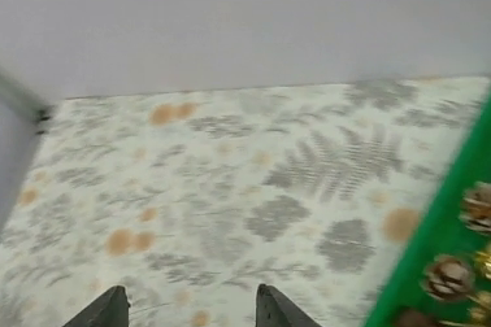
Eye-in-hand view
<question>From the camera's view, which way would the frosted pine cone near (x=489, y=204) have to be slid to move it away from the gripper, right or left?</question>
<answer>Right</answer>
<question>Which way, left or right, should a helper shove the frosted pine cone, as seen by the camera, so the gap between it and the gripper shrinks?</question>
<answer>Left</answer>
